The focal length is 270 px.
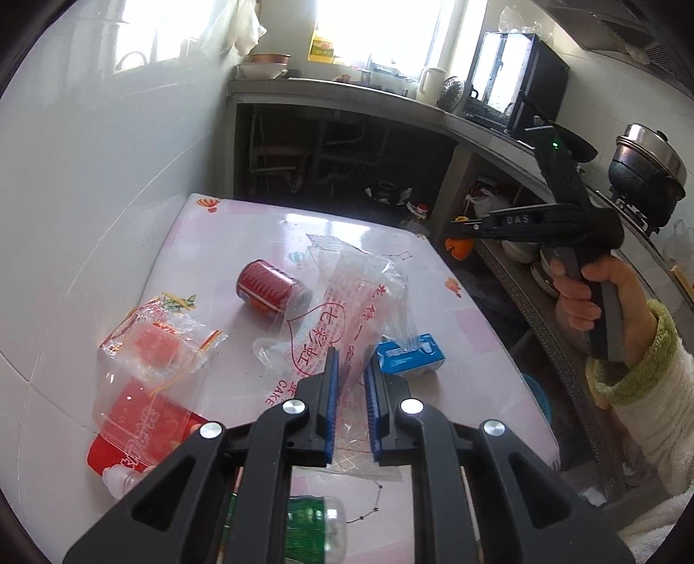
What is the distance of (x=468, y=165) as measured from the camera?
95.5cm

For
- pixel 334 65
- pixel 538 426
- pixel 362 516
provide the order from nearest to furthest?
pixel 362 516 → pixel 538 426 → pixel 334 65

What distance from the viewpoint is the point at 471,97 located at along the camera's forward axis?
119.2 cm

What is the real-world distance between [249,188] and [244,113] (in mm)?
540

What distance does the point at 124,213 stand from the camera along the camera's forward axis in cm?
30.0

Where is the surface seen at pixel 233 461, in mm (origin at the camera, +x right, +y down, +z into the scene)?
(-33, 50, 62)

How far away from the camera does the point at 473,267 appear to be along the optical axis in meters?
1.380

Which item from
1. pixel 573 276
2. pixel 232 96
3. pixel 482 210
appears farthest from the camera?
pixel 482 210

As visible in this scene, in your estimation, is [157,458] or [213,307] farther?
[213,307]

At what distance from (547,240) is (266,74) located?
1189 millimetres

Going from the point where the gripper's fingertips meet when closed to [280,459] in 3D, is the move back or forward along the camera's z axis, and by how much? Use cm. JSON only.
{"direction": "back", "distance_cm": 7.4}

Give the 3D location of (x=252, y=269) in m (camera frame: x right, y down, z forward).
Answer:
(-0.127, -0.030, 0.345)

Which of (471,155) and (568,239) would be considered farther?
(471,155)

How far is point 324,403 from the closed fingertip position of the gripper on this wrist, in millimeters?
48

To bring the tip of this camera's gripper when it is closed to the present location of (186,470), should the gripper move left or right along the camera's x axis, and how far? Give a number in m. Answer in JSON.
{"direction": "left", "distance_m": 0.042}

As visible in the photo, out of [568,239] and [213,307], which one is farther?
[213,307]

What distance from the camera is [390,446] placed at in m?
0.066

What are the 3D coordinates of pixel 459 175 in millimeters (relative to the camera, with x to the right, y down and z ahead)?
(495, -507, 1016)

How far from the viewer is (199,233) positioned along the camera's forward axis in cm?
46.7

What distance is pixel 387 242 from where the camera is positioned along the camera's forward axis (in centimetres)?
56.9

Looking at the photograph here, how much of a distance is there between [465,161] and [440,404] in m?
1.038

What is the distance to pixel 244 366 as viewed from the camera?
11.91 inches

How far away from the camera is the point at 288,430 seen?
7.0cm

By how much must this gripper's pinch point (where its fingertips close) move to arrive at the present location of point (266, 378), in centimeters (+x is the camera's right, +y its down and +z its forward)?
(-9.5, 6.9, 16.7)

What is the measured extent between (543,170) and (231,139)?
114.7cm

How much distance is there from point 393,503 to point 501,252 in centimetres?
98.3

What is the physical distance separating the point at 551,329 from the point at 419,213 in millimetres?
744
